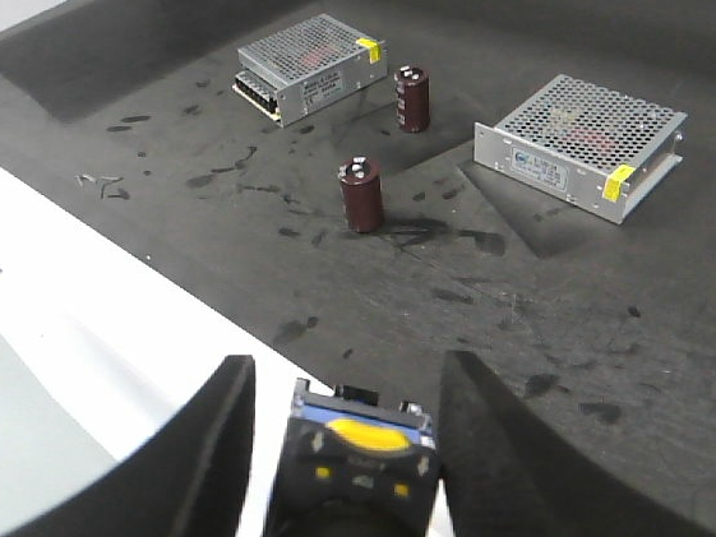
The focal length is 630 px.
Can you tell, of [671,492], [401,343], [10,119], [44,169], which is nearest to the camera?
[671,492]

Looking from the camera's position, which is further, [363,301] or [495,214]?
[495,214]

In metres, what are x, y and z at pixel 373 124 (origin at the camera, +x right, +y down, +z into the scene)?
(0.014, -0.133, 0.576)

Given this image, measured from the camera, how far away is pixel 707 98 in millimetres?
546

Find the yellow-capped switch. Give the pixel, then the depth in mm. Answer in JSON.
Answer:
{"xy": [356, 447], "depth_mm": 109}

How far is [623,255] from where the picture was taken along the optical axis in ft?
1.42

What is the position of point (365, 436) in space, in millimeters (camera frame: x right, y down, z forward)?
(1, 29, 111)

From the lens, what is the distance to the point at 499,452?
3.36 inches

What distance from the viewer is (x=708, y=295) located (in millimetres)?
403

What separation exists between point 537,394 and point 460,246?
12.7 centimetres

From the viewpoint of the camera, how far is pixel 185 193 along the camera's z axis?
1.758 feet

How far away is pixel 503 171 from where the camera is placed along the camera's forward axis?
0.50m

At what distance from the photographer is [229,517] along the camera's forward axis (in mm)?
96

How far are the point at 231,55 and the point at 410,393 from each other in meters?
0.48

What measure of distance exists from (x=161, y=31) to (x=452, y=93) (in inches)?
15.36

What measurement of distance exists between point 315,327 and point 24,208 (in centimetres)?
27.2

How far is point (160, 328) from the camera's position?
408 millimetres

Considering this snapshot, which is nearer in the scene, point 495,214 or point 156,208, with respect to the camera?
point 495,214
